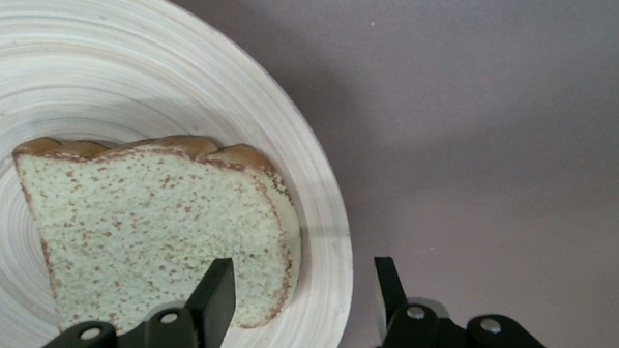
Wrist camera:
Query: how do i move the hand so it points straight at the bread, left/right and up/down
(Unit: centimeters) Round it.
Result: left: 9 and up: 1
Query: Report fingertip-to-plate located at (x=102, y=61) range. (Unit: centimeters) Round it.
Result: 14
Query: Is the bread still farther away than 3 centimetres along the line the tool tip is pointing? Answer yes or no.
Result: yes
